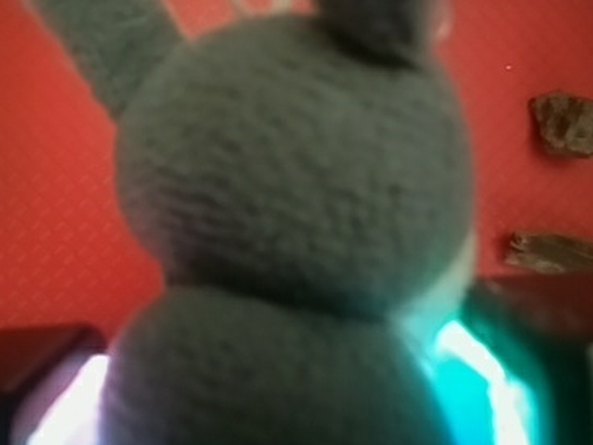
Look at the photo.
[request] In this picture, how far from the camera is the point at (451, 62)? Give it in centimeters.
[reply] 26.3 cm
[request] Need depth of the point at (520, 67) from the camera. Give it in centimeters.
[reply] 26.6 cm
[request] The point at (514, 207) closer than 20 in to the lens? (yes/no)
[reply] Yes
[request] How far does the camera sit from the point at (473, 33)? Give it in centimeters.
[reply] 26.2 cm
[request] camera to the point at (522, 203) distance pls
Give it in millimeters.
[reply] 274 mm
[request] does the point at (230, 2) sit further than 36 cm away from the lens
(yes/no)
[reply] No
